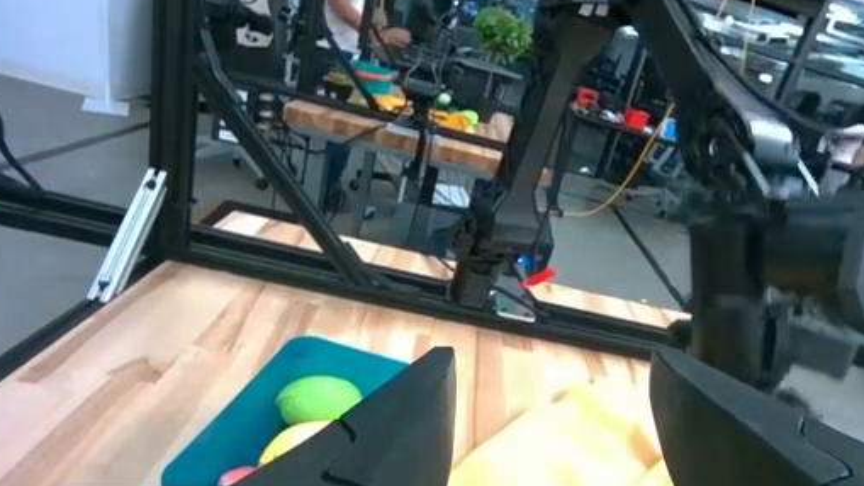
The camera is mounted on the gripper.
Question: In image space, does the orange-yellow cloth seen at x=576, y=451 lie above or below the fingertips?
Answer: Below

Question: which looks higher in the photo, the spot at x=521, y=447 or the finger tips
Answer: The finger tips

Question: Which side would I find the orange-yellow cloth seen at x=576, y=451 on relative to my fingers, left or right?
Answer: Right

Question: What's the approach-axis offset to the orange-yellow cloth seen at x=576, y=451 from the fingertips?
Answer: 0.330 m

